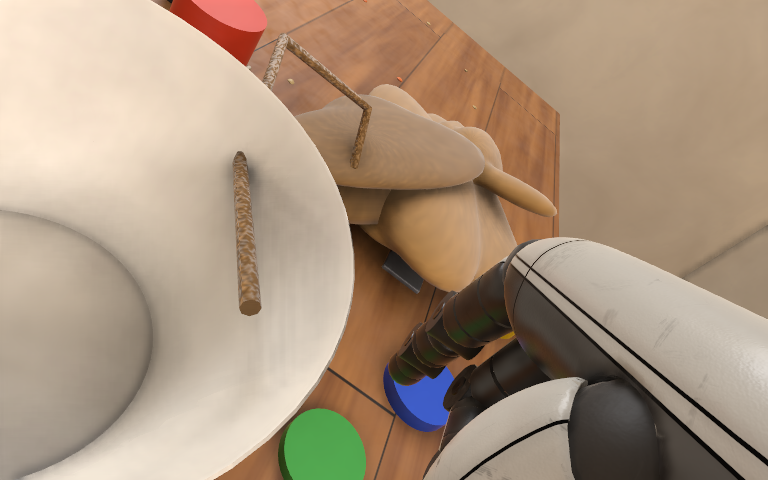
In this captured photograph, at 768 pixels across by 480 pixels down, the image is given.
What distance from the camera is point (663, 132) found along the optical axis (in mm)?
2061

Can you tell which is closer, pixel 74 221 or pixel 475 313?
pixel 475 313

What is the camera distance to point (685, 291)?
0.11 meters

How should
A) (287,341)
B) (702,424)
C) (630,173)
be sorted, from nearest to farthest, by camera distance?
(702,424) → (287,341) → (630,173)

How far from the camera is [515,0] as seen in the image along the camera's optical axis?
6.414ft

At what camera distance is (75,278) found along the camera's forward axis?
0.939 ft

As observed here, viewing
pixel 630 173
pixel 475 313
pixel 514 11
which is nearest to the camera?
pixel 475 313

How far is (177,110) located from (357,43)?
18.97 inches

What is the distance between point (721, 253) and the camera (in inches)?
88.94

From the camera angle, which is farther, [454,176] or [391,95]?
[391,95]

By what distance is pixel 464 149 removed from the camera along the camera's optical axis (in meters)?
0.52

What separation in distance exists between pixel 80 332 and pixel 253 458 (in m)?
0.11

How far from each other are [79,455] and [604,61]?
2146 millimetres

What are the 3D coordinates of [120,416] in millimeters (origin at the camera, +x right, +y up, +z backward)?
(-129, -86, -256)

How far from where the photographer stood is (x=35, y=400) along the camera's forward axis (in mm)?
241

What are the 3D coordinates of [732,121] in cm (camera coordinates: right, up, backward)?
(131.3, 44.6, -197.3)

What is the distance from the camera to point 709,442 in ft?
0.26

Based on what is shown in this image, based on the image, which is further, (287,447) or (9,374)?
(287,447)

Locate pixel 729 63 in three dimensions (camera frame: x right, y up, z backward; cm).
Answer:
(123.7, 63.2, -187.6)

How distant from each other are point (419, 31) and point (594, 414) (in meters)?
0.89

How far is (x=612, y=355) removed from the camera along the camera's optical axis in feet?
0.34

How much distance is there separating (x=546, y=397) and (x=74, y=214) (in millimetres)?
291

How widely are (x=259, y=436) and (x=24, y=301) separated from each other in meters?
0.18
